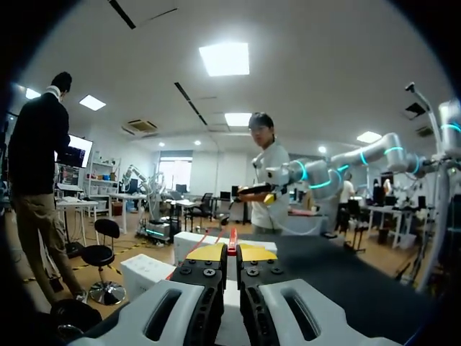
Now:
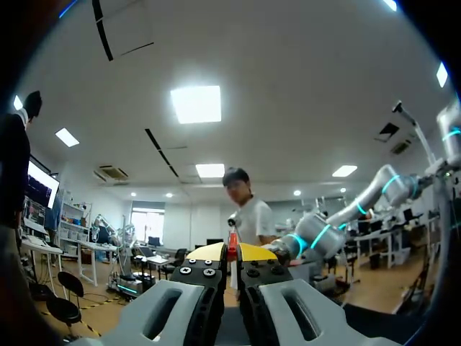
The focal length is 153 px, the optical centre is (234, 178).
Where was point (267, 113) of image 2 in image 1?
[294, 69]
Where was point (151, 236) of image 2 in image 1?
[178, 184]
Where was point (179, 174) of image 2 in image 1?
[208, 123]
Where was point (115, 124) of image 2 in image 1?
[143, 81]
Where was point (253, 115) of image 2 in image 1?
[281, 70]
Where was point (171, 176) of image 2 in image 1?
[199, 125]
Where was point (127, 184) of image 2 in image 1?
[156, 135]
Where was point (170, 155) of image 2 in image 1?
[199, 105]
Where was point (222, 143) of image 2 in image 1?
[250, 94]
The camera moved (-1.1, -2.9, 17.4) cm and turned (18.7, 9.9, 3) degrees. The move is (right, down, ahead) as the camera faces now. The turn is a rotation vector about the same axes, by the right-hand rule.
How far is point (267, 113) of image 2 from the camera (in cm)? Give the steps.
In image 1: (294, 69)
Lens distortion: too large to triangulate
Depth ≈ 191.8 cm
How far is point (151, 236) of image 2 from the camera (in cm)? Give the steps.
In image 1: (178, 184)
Lens distortion: too large to triangulate
Depth ≈ 460.1 cm
